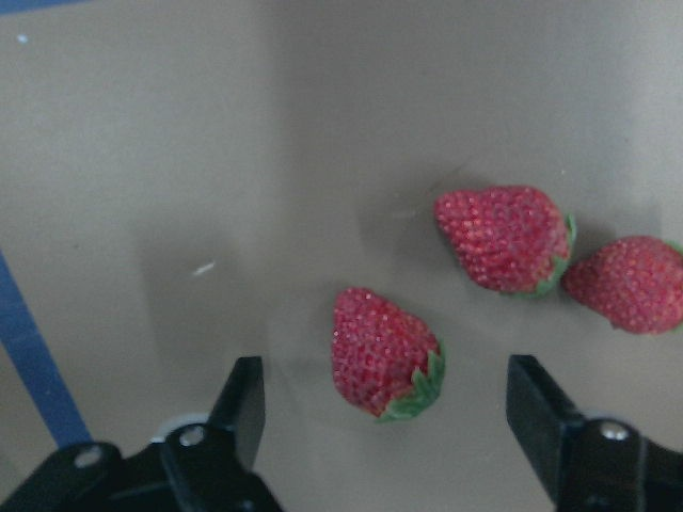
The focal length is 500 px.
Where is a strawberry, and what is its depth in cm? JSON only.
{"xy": [387, 356], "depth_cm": 13.4}
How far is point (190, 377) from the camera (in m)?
0.148
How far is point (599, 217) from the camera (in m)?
0.162
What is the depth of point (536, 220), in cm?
12.8
